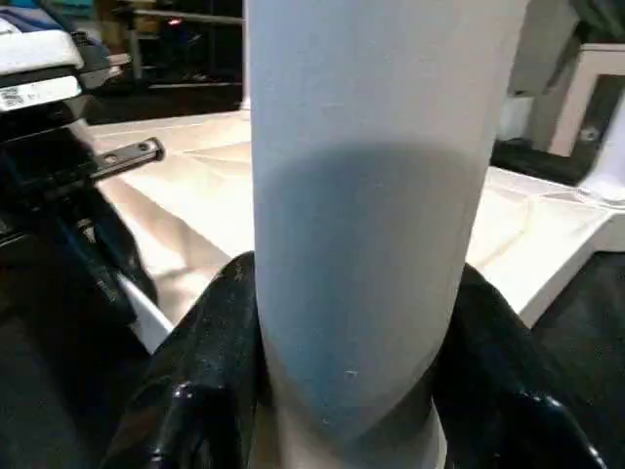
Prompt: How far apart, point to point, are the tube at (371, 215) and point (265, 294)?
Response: 24 mm

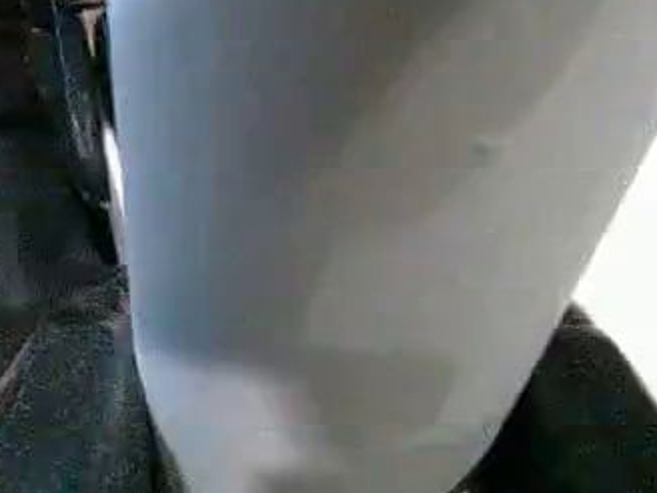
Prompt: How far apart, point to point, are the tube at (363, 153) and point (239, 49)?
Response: 11 mm

